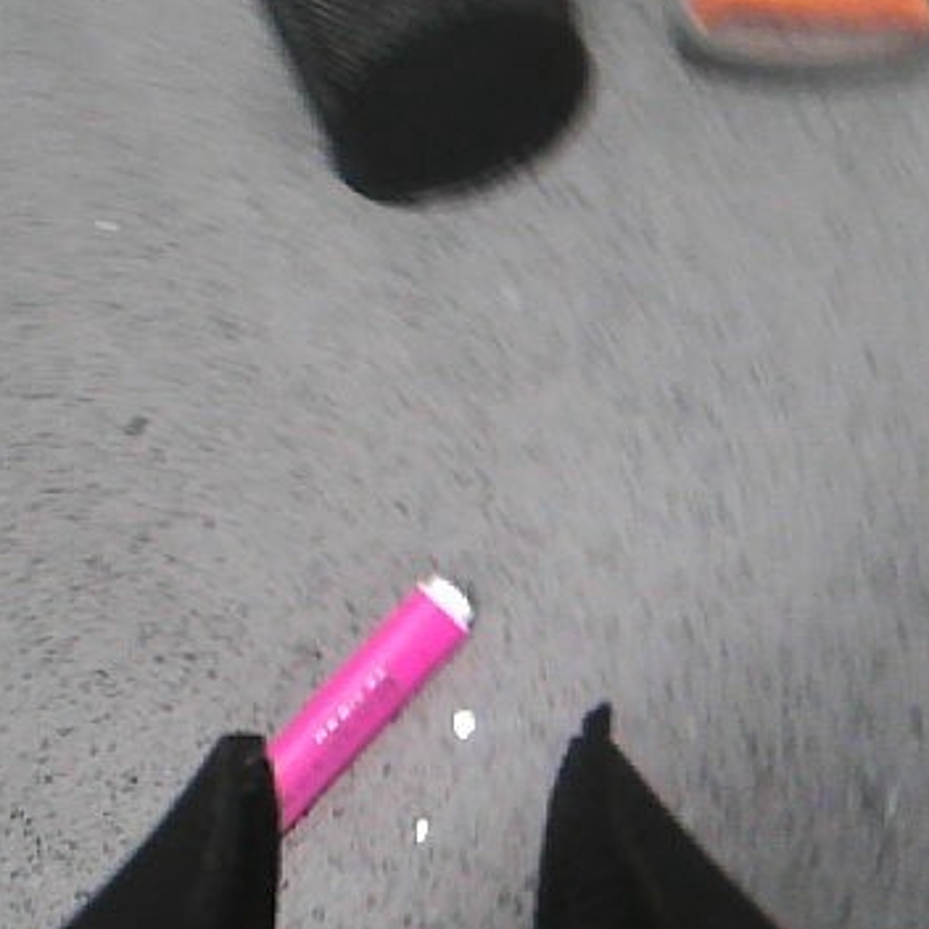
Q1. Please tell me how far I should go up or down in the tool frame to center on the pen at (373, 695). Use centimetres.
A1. It's 7.5 cm down.

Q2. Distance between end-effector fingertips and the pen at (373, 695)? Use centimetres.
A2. That's about 16.7 cm.

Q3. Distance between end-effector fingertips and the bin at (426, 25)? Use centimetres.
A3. That's about 24.1 cm.

